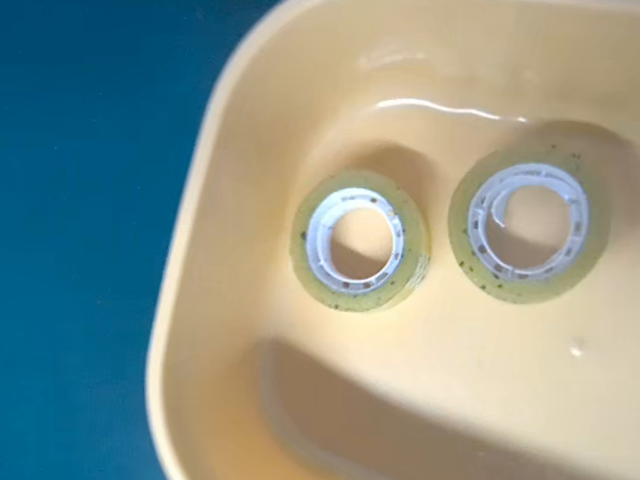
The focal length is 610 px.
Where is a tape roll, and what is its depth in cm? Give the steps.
Pixel: (354, 191)
Edges: (290, 240), (428, 240)
Apparent size = 428 − 290 = 138 px
Physical size ≈ 4.4 cm
Distance = focal length × physical size ÷ apparent size = 610 × 4.4 ÷ 138 = 19.4 cm
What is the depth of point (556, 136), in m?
0.19
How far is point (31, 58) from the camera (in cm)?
28.8
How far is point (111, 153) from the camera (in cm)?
26.9
